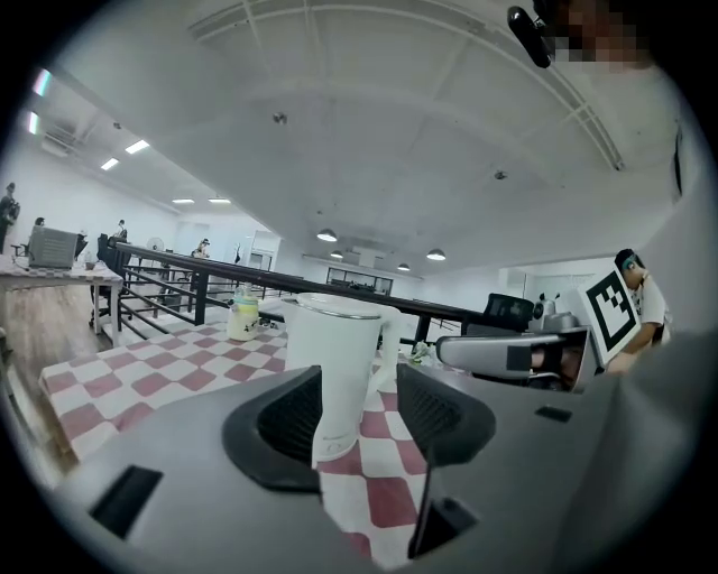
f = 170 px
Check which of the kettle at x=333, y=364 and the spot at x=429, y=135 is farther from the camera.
I'd go with the spot at x=429, y=135.
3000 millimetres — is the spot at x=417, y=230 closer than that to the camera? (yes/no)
No
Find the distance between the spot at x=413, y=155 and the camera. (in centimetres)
The camera is 245.7 centimetres from the spot at x=413, y=155.
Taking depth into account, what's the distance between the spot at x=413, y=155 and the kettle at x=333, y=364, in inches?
Roughly 134.7 inches.
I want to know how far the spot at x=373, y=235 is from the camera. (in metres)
Depth: 5.927 metres.
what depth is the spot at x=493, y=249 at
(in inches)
Looks like 160.9 inches.
